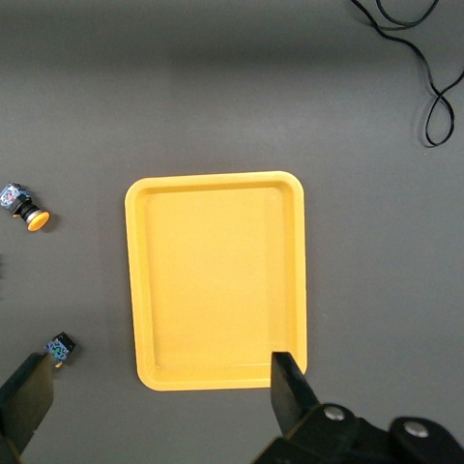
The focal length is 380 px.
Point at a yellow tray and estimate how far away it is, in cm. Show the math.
Position in the image: (217, 278)
Edge pixels: (213, 174), (222, 389)
Apparent size = √((222 − 213)² + (389 − 174)²) = 215 px
True size ≈ 33.9 cm
Depth = focal length × true size ÷ apparent size = 380 × 33.9 ÷ 215 = 59.9 cm
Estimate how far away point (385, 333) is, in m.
0.592
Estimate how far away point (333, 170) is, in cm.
57.2
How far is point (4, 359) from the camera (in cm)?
62.6
